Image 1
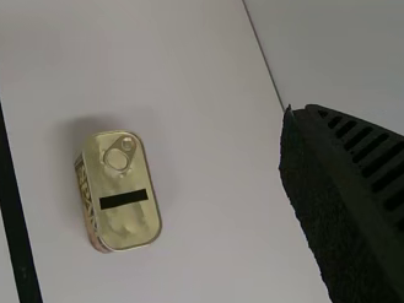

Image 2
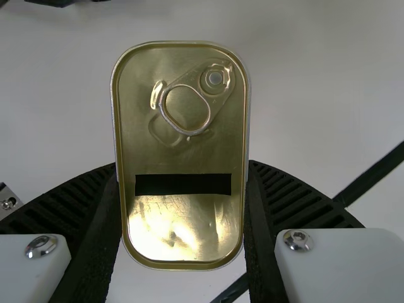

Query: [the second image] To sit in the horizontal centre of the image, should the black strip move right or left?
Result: left
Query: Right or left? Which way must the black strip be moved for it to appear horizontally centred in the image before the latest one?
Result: right
